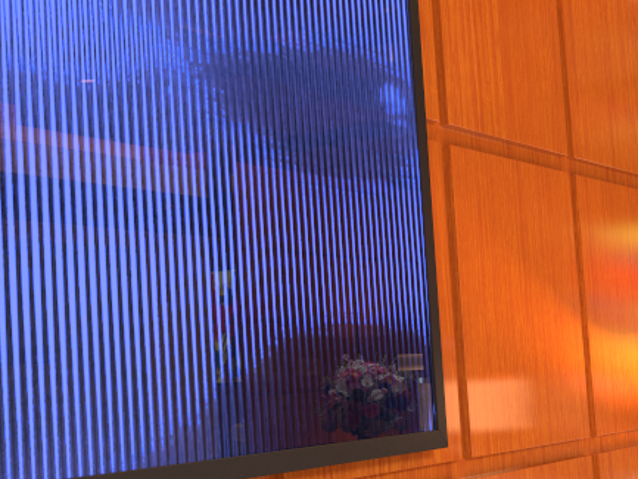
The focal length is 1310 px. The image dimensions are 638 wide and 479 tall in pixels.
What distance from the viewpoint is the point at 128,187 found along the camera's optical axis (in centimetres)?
209

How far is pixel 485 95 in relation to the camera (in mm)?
3427

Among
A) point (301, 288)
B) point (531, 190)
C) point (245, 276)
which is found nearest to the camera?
point (245, 276)

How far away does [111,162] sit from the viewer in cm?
206

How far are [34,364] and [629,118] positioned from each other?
2.91m

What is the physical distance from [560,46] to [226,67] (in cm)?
183

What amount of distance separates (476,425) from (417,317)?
0.44 metres

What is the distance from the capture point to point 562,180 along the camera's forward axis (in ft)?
12.5

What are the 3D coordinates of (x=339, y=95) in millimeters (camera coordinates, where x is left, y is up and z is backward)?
(-40, 295, -2695)

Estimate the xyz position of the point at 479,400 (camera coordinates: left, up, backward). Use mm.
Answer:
(-382, -387, -3218)

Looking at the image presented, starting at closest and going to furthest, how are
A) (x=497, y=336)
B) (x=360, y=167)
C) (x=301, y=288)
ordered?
(x=301, y=288)
(x=360, y=167)
(x=497, y=336)

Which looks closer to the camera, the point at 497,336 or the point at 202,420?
the point at 202,420

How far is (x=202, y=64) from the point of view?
2300 millimetres

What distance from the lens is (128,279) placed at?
2.07 metres

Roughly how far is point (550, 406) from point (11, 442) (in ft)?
6.73

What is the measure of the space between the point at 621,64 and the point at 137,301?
8.72 feet

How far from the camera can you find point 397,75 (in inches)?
115

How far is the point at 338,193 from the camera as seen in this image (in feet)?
8.69

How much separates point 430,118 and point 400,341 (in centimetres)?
62

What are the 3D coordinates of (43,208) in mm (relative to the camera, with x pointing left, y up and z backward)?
(410, 46, -1917)

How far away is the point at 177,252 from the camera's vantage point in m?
2.18

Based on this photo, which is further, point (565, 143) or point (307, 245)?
point (565, 143)

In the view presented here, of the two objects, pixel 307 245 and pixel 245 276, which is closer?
pixel 245 276
